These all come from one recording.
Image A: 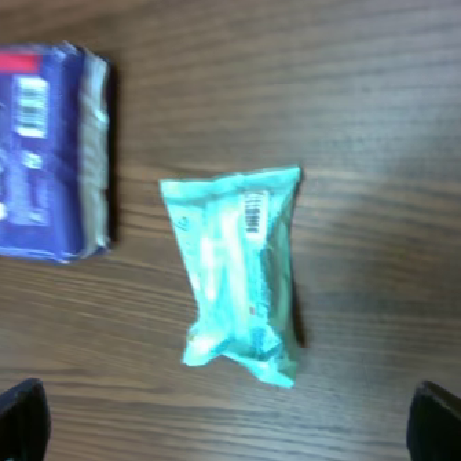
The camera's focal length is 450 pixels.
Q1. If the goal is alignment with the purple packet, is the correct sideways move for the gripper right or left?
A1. Left

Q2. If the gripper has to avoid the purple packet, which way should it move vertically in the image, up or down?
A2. Down

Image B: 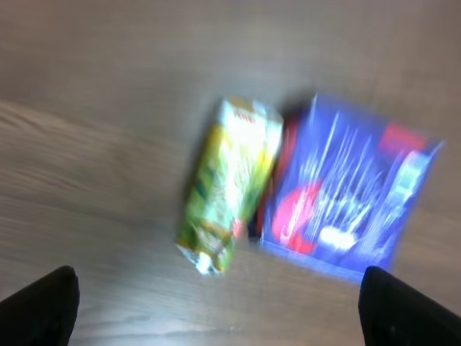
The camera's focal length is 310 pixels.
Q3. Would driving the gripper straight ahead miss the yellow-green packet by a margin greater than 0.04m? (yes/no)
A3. No

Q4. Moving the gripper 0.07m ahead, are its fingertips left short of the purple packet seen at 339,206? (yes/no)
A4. Yes

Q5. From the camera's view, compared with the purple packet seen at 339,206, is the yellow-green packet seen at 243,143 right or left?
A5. Left

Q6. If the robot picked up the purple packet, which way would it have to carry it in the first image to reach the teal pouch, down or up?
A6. Down

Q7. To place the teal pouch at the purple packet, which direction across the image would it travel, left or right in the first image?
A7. Left

